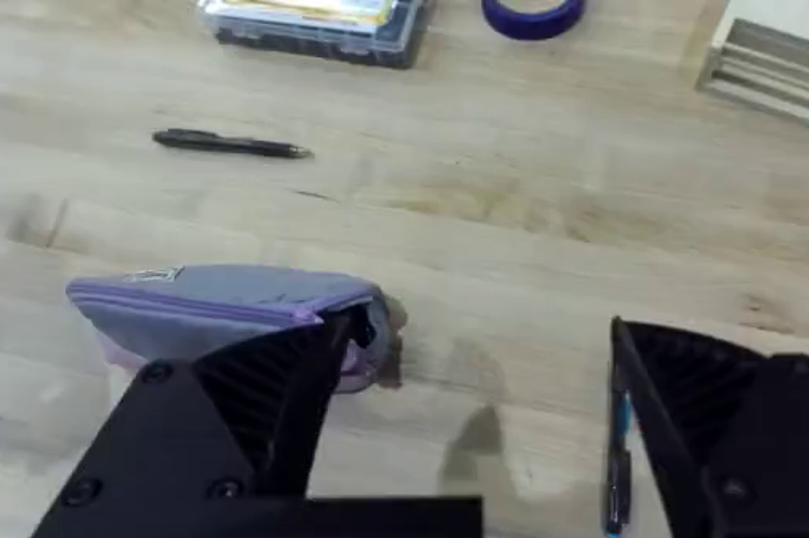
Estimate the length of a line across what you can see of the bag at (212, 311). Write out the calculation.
Physical size ≈ 22.1 cm
Edge pixels: (66, 287), (391, 341)
Apparent size = √((391 - 66)² + (341 - 287)²) = 329 px
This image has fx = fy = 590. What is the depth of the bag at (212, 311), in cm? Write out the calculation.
Depth = focal length × physical size / apparent size = 590 × 22.1 / 329 = 39.6 cm
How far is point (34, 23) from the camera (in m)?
0.586
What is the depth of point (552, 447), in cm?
41.1
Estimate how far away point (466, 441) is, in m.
0.418
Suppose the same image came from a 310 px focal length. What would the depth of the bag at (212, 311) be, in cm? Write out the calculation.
Depth = focal length × physical size / apparent size = 310 × 22.1 / 329 = 20.8 cm
